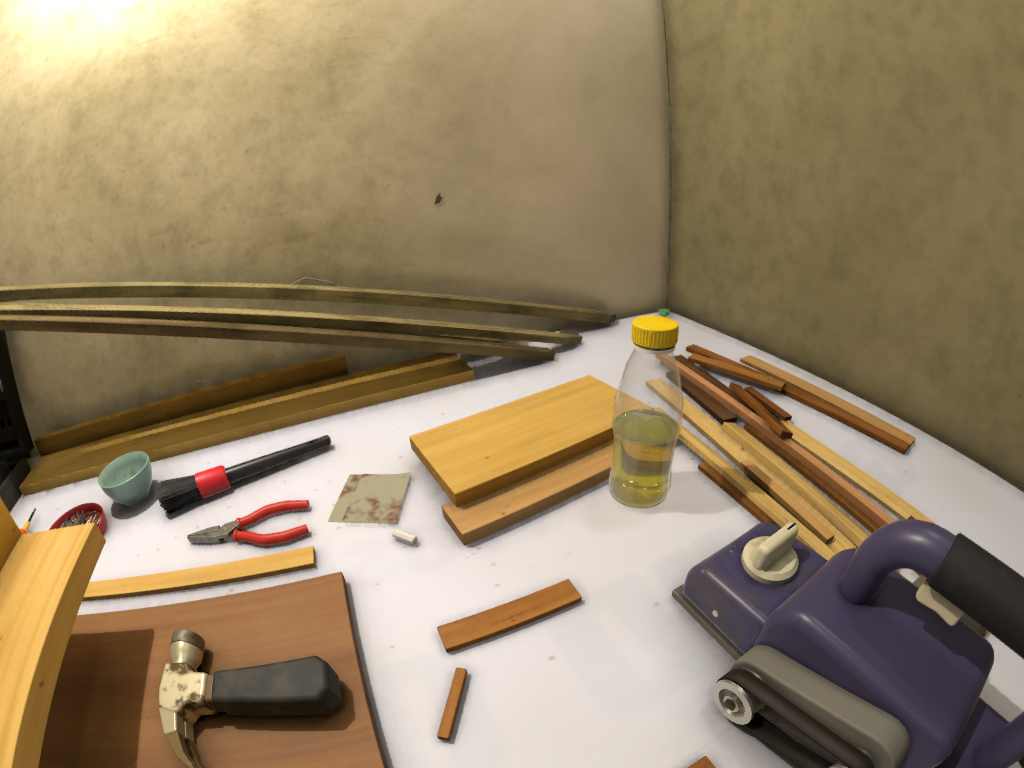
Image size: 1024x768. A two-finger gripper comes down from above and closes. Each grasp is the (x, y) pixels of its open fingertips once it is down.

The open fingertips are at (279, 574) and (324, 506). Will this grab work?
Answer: No

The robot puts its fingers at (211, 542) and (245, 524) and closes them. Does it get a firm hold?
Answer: No

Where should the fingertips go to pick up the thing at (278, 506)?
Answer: [[225, 557], [273, 497]]

